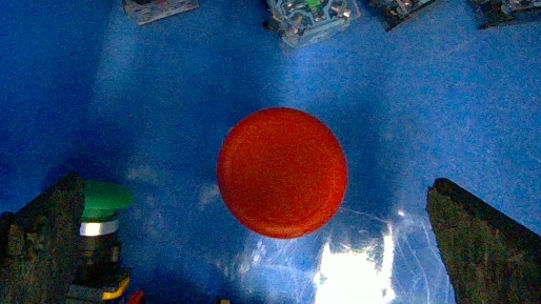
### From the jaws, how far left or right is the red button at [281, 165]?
1.0 centimetres to the right.

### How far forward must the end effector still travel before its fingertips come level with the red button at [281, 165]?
1.8 centimetres.

